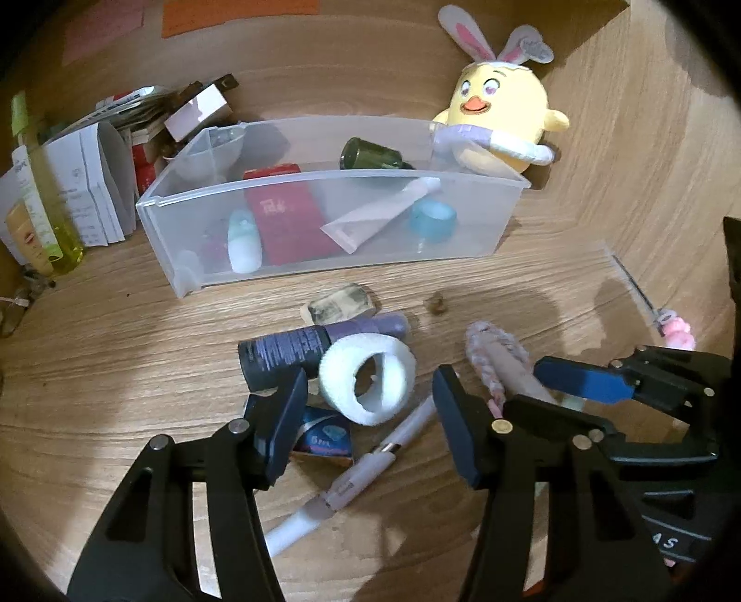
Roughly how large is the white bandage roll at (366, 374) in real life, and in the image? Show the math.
Physical span ≈ 3.7 cm
Opposite edges: (346, 416), (386, 335)
Apparent span = sqrt((386 - 346)^2 + (416 - 335)^2) = 90 px
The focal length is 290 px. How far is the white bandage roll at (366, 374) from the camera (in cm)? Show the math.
Distance = focal length * physical span / apparent span = 290 * 3.7 / 90 = 11.9 cm
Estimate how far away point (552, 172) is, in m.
0.330
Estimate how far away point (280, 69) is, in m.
0.267
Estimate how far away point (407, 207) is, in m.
0.170
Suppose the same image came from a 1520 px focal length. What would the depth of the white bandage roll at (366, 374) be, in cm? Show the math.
Distance = focal length * physical span / apparent span = 1520 * 3.7 / 90 = 62.5 cm
